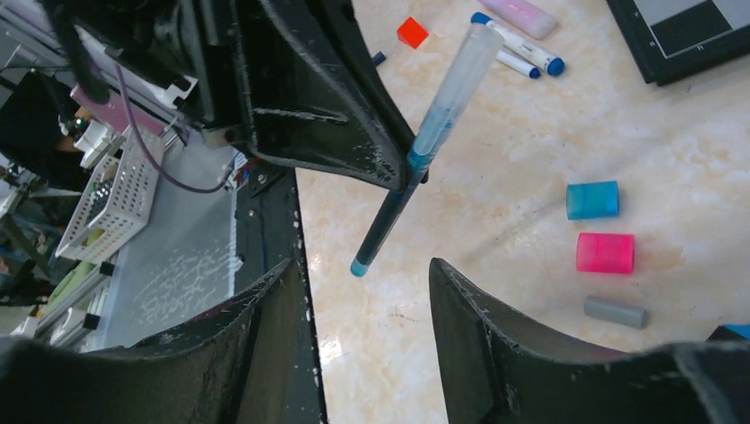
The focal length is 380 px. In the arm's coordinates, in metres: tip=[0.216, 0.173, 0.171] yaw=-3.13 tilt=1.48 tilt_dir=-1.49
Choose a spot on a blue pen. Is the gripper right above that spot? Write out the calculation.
Blue pen: at (483, 41)
Where the gripper would land: (505, 354)
Offset right in the picture ≈ 0.070 m (as if seen from straight overhead; perspective puts the point's pixel left of the landing spot)
Offset up in the picture ≈ 0.035 m
Picture right, in the arm's axes = (cos(yaw), sin(yaw)) = (cos(-3.13), sin(-3.13)) = (-1.000, -0.012)
Picture up, in the arm's axes = (-sin(yaw), cos(yaw)) = (0.012, -1.000)
Move = offset right × picture right + offset up × picture up = 0.070 × (-1.000, -0.012) + 0.035 × (0.012, -1.000) = (-0.070, -0.036) m
New position = tip + move = (0.216, 0.173) + (-0.070, -0.036) = (0.146, 0.137) m
Distance to move = √((-0.070)² + (-0.036)²) = 0.079 m
Lined up (within 0.02 m)? 0.079 ≥ 0.02, so no
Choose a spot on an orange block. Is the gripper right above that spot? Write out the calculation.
Orange block: at (412, 34)
Where the gripper would land: (505, 354)
Offset right in the picture ≈ -0.037 m
Offset up in the picture ≈ 0.393 m
Picture right, in the arm's axes = (cos(yaw), sin(yaw)) = (cos(-3.13), sin(-3.13)) = (-1.000, -0.012)
Picture up, in the arm's axes = (-sin(yaw), cos(yaw)) = (0.012, -1.000)
Move = offset right × picture right + offset up × picture up = -0.037 × (-1.000, -0.012) + 0.393 × (0.012, -1.000) = (0.042, -0.393) m
New position = tip + move = (0.216, 0.173) + (0.042, -0.393) = (0.258, -0.220) m
Distance to move = √(0.042² + (-0.393)²) = 0.395 m
Lined up (within 0.02 m)? 0.395 ≥ 0.02, so no
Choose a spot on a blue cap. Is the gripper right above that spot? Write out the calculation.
Blue cap: at (592, 199)
Where the gripper would land: (505, 354)
Offset right in the picture ≈ 0.082 m
Offset up in the picture ≈ 0.086 m
Picture right, in the arm's axes = (cos(yaw), sin(yaw)) = (cos(-3.13), sin(-3.13)) = (-1.000, -0.012)
Picture up, in the arm's axes = (-sin(yaw), cos(yaw)) = (0.012, -1.000)
Move = offset right × picture right + offset up × picture up = 0.082 × (-1.000, -0.012) + 0.086 × (0.012, -1.000) = (-0.081, -0.087) m
New position = tip + move = (0.216, 0.173) + (-0.081, -0.087) = (0.135, 0.086) m
Distance to move = √((-0.081)² + (-0.087)²) = 0.119 m
Lined up (within 0.02 m)? 0.119 ≥ 0.02, so no
